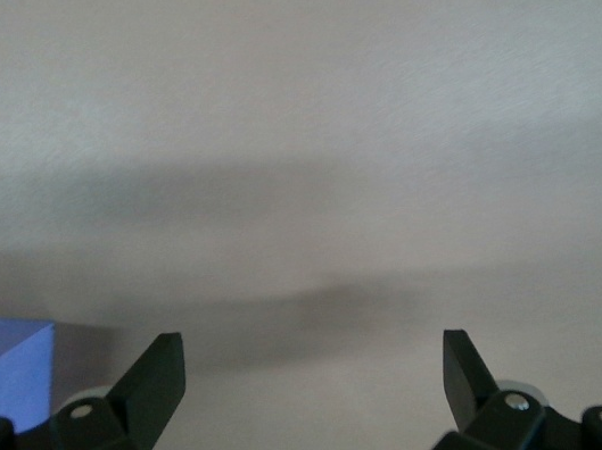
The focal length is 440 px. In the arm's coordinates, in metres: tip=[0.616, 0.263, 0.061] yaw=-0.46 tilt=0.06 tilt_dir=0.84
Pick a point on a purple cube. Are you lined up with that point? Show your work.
Purple cube: at (11, 372)
Where the gripper would land: (318, 289)
Offset right in the picture ≈ -0.138 m
Offset up in the picture ≈ -0.028 m
Picture right, in the arm's axes = (cos(yaw), sin(yaw)) = (cos(-0.46), sin(-0.46)) = (0.896, -0.444)
Picture up, in the arm's axes = (-sin(yaw), cos(yaw)) = (0.444, 0.896)
Move = offset right * picture right + offset up * picture up = -0.138 * (0.896, -0.444) + (-0.028) * (0.444, 0.896) = (-0.136, 0.036) m
New position = tip + move = (0.616, 0.263) + (-0.136, 0.036) = (0.480, 0.299) m
Distance to move = sqrt((-0.136)^2 + 0.036^2) = 0.141 m
Lined up (within 0.02 m)? 0.141 >= 0.02, so no
